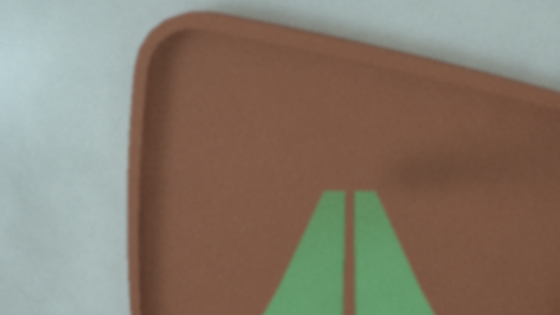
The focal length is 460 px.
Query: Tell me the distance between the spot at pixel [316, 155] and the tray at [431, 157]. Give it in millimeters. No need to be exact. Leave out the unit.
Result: 42
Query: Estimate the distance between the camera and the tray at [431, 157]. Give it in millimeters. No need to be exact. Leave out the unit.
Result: 162
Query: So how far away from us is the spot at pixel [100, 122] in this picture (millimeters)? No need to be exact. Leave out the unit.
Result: 178
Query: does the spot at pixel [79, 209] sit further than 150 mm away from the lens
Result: yes
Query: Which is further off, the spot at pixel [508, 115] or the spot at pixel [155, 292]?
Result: spot at pixel [155, 292]
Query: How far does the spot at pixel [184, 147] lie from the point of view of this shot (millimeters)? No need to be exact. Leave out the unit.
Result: 173
